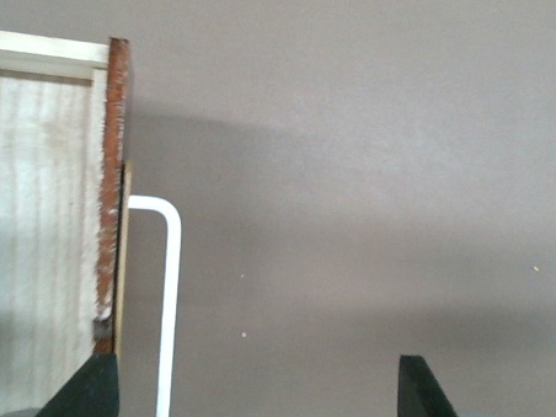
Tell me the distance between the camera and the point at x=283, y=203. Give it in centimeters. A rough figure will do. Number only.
44
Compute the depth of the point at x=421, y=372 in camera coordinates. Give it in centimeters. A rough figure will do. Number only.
14
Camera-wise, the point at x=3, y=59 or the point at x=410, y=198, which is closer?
point at x=3, y=59
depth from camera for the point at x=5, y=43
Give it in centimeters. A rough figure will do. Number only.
24
